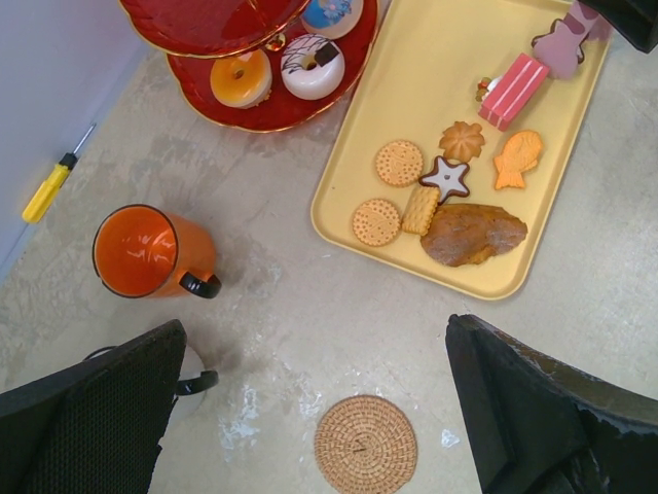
Point <126, 267> to point <265, 451>, how far in m?
=> 0.231
When you look at this picture and think about how far things are from the camera, which would you say is nearer, point <637, 76> or point <138, 45>?
=> point <637, 76>
Which object, point <231, 380> or point <554, 348>, has more distance to the camera?
=> point <231, 380>
Estimate depth: point <126, 267>. (Unit: m)
=> 0.438
How far is point <138, 45> from point <230, 363> in m?
=> 0.394
Measure point <231, 380> to point <637, 76>, straight line. (Unit: m)
=> 0.509
